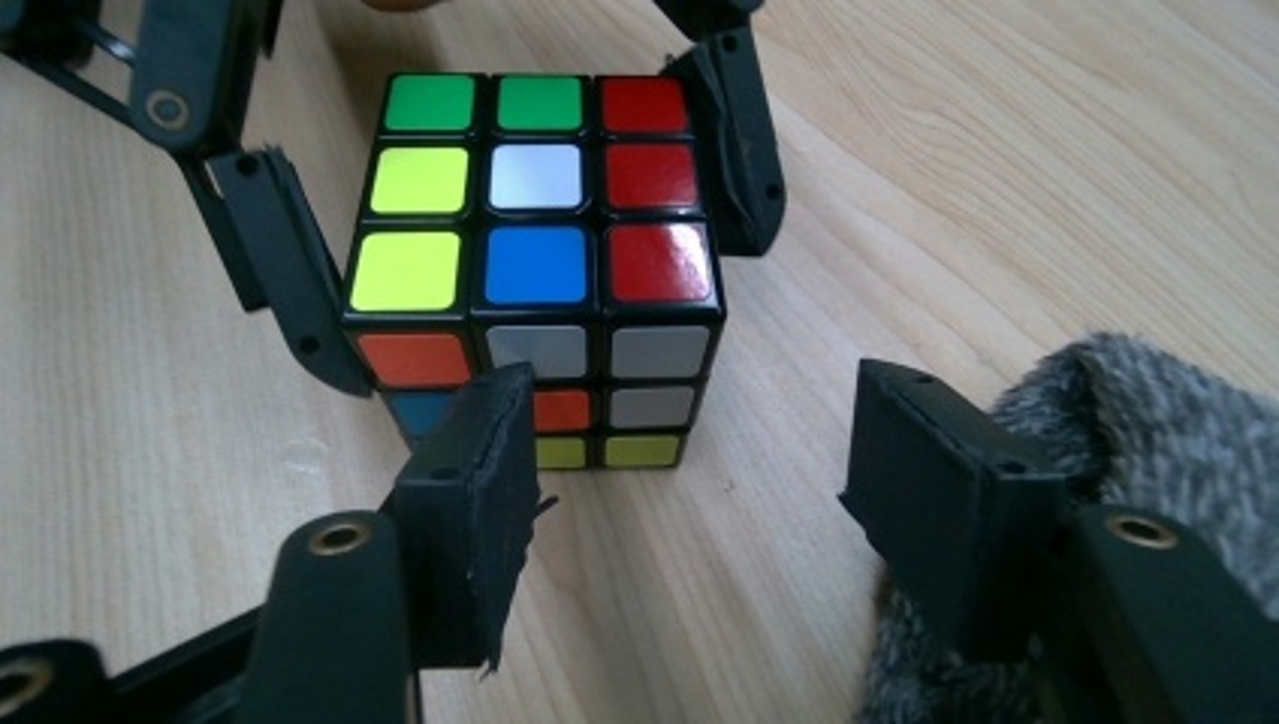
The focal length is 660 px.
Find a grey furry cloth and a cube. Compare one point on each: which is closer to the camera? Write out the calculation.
Grey furry cloth: at (1114, 454), depth ≈ 10.4 cm
Cube: at (538, 263), depth ≈ 8.4 cm
Compare the depths: 8.4 < 10.4
Closer to the camera: cube
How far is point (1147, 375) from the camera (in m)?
0.106
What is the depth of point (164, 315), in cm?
15.5
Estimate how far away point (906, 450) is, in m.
0.080
